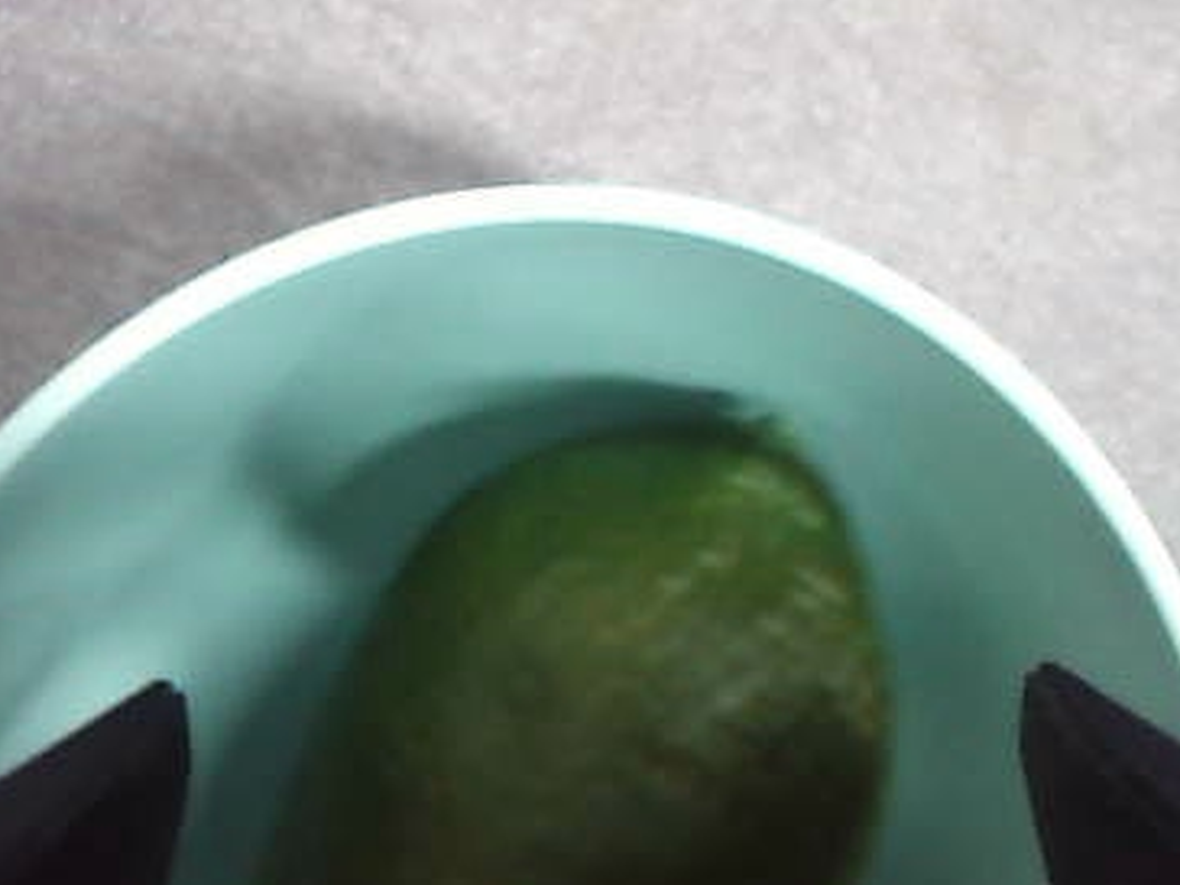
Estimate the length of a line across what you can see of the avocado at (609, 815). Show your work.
True size: about 5.0 cm
Edge pixels: (327, 736), (851, 883)
Size in pixels = sqrt((851 - 327)^2 + (883 - 736)^2) = 544 px
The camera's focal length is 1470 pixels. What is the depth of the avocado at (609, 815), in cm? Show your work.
Distance = focal length * true size / size in pixels = 1470 * 5.0 / 544 = 13.5 cm
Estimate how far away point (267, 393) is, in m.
0.144
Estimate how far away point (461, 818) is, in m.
0.126
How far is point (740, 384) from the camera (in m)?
0.150
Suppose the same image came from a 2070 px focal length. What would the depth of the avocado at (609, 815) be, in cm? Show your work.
Distance = focal length * true size / size in pixels = 2070 * 5.0 / 544 = 19.0 cm
